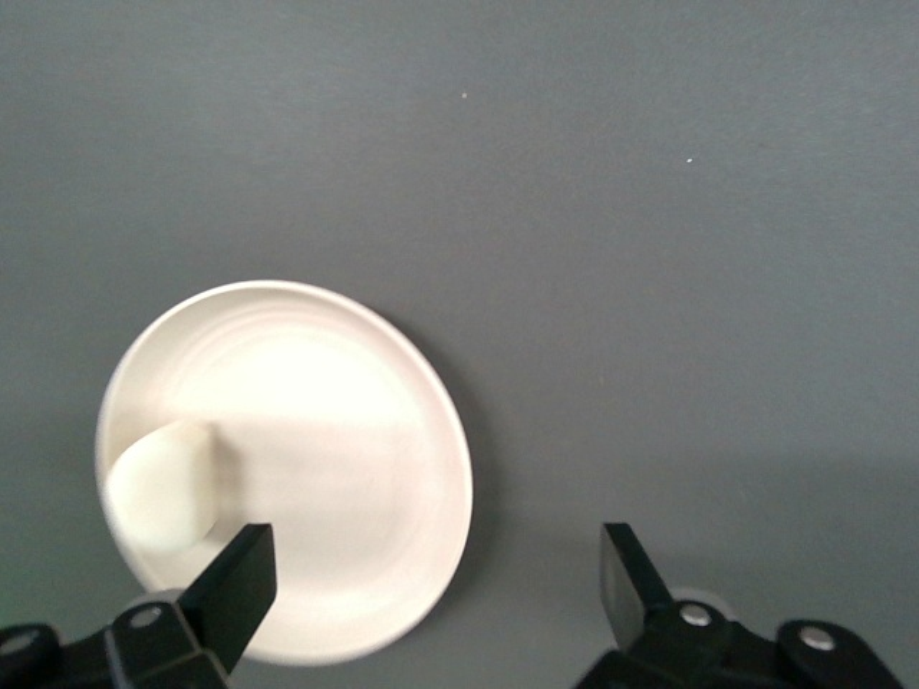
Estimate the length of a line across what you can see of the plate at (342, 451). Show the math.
Actual span ~ 19.2 cm
Edge pixels: (123, 359), (451, 576)
Span in the image = sqrt((451 - 123)**2 + (576 - 359)**2) = 393 px
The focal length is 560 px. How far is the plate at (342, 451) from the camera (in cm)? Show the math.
Distance = focal length * actual span / span in the image = 560 * 19.2 / 393 = 27.4 cm
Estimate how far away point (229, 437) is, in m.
0.291
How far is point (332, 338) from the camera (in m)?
0.275
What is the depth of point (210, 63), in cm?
27.4
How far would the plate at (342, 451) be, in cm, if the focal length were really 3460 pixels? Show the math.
Distance = focal length * actual span / span in the image = 3460 * 19.2 / 393 = 169.0 cm
